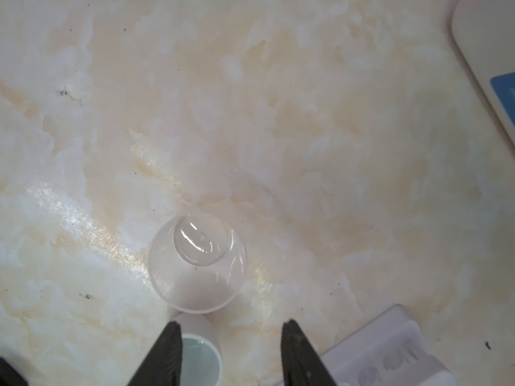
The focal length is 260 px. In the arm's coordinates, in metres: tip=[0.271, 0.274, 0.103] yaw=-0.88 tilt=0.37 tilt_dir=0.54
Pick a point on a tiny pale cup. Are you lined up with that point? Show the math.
Tiny pale cup: at (200, 369)
Spot straight below the gripper: (219, 248)
Offset right in the picture ≈ -0.013 m
Offset up in the picture ≈ -0.068 m
Picture right, in the arm's axes = (cos(yaw), sin(yaw)) = (cos(-0.88), sin(-0.88)) = (0.637, -0.771)
Picture up, in the arm's axes = (-sin(yaw), cos(yaw)) = (0.771, 0.637)
Move = offset right · picture right + offset up · picture up = -0.013 · (0.637, -0.771) + (-0.068) · (0.771, 0.637) = (-0.061, -0.033) m
New position = tip + move = (0.271, 0.274) + (-0.061, -0.033) = (0.210, 0.241) m
Length of the move = √((-0.061)² + (-0.033)²) = 0.069 m
Lined up (within 0.02 m)? 0.069 ≥ 0.02, so no
